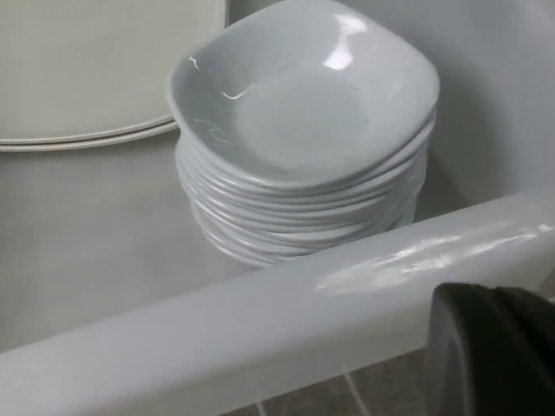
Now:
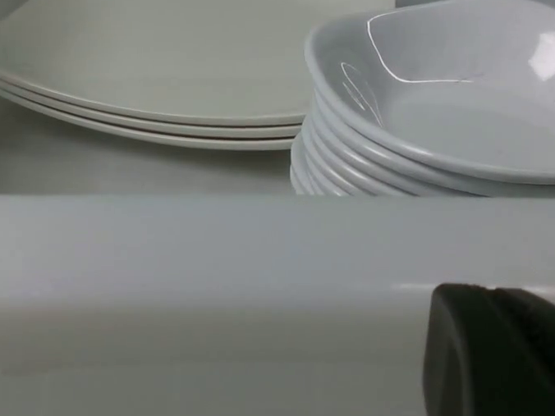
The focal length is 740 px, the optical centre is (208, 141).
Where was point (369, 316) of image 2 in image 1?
[244, 355]
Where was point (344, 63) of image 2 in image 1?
[197, 89]
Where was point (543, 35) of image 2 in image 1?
[330, 28]
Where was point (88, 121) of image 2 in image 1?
[8, 150]
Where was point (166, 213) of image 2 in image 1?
[123, 325]
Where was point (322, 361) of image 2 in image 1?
[227, 377]
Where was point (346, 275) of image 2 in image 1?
[227, 336]
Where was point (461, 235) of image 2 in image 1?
[282, 290]
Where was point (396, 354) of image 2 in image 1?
[263, 363]
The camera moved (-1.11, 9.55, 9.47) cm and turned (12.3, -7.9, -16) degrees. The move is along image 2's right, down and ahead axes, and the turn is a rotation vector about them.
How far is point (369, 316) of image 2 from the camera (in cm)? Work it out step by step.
In image 1: (244, 355)
Lens distortion: small
With the camera's turn undone = (244, 355) rotated by (-12.3, 7.9, 16) degrees = (264, 560)
Disparity in y = 560 − 316 = 244 px
Pixels from centre = 560 − 141 = 419 px
Depth = (focal length × move down − pixels from centre × move ahead) / disparity = (740 × 9.55 − 419 × 9.47) / 244 = (7067 − 3967.93) / 244 = 3099.07 / 244 = 12.7 cm
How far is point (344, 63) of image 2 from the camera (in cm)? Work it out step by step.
In image 1: (197, 89)
Lens distortion: small
With the camera's turn undone = (197, 89) rotated by (-12.3, 7.9, 16) degrees = (292, 260)
Disparity in y = 260 − 63 = 197 px
Pixels from centre = 260 − 141 = 119 px
Depth = (focal length × move down − pixels from centre × move ahead) / disparity = (740 × 9.55 − 119 × 9.47) / 197 = (7067 − 1126.93) / 197 = 5940.07 / 197 = 30.2 cm
